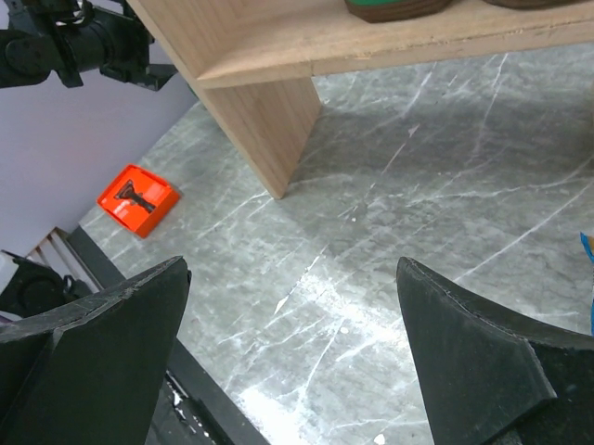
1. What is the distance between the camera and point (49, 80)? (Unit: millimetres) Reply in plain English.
632 mm.
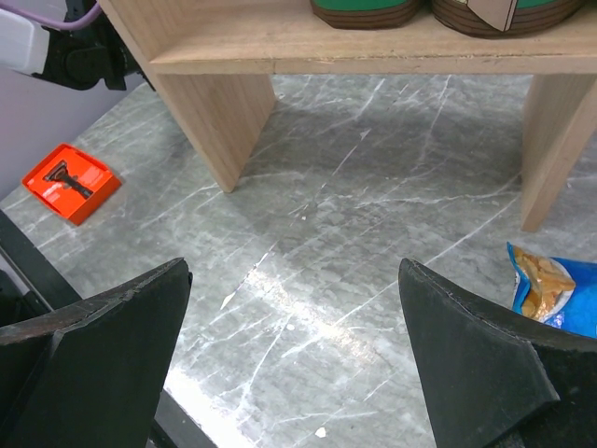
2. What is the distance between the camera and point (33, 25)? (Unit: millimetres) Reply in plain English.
379 mm.
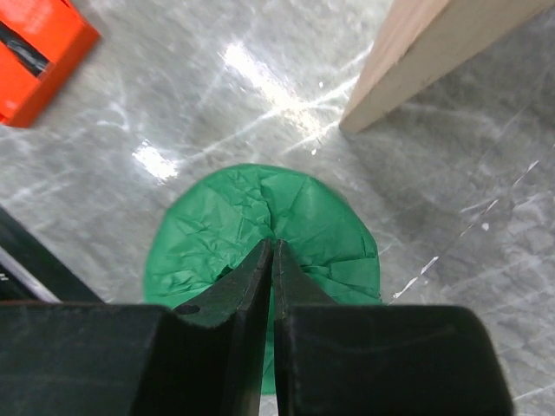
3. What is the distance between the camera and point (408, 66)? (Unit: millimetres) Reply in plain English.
104 mm.
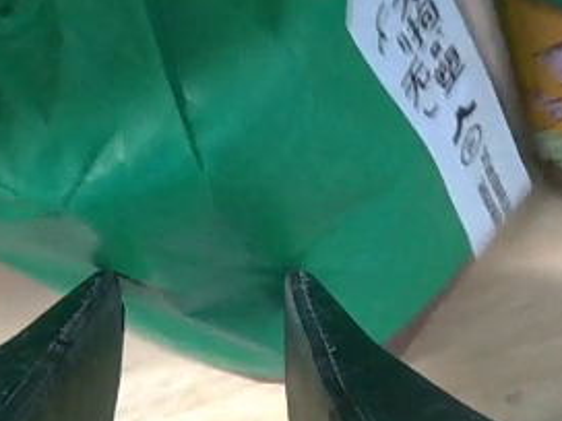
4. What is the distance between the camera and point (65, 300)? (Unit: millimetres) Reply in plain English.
125 mm.
